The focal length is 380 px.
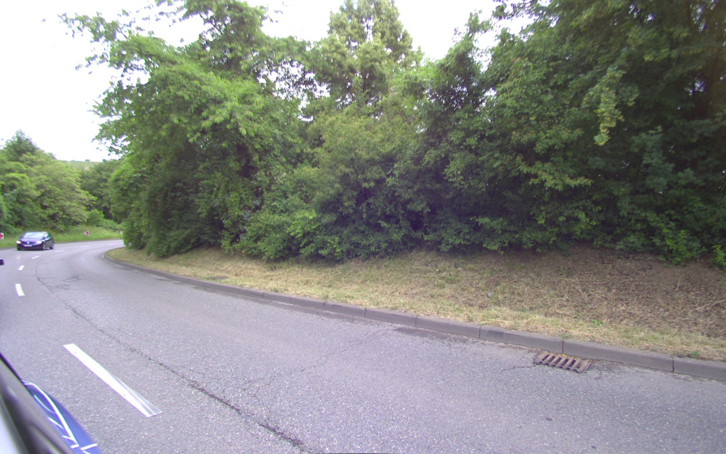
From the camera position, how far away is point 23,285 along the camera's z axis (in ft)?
36.8

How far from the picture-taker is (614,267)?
617cm

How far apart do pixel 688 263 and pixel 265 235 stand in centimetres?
1069

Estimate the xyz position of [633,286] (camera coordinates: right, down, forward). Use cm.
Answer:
(421, 89, 576)

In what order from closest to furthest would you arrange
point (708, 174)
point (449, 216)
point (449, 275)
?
point (708, 174), point (449, 275), point (449, 216)

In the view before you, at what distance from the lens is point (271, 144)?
12830mm

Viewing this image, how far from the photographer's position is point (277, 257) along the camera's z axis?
11.7 meters

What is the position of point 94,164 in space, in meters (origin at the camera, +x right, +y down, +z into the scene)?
(-48.47, -10.91, 69.66)

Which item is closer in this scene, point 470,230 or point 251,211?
point 470,230

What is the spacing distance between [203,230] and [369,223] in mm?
9655

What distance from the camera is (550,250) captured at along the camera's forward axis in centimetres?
711

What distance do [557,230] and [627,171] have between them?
1.72 metres

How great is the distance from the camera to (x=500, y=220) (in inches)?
291

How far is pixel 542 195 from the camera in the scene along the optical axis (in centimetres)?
685

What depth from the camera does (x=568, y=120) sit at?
18.4 ft

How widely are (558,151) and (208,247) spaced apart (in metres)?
15.1

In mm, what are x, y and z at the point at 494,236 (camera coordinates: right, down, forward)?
(2901, 215, 7958)

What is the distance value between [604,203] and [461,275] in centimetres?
301

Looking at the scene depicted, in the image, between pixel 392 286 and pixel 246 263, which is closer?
pixel 392 286

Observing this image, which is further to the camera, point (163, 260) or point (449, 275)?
point (163, 260)

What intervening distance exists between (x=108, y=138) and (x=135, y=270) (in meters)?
5.80

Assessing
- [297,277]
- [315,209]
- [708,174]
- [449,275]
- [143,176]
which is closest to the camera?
[708,174]

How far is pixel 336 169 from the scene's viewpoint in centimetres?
909
